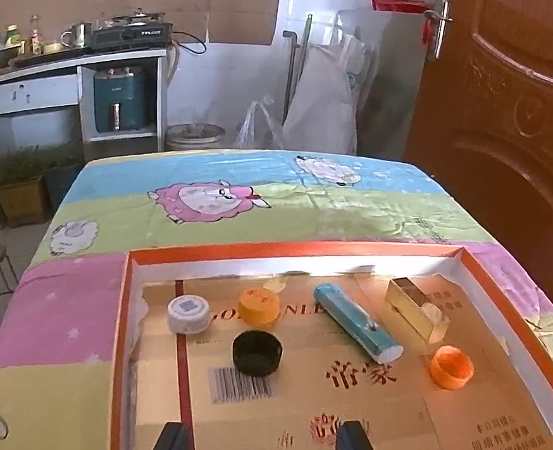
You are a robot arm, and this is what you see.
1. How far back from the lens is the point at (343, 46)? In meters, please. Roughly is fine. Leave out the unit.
1.32
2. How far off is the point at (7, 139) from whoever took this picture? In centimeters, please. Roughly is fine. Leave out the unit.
154
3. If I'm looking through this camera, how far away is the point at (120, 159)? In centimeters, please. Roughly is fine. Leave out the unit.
55
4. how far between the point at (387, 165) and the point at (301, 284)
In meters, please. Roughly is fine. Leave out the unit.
0.39
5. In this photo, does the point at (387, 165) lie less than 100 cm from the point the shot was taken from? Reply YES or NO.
YES
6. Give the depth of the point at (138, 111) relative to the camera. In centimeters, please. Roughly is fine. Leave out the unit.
157
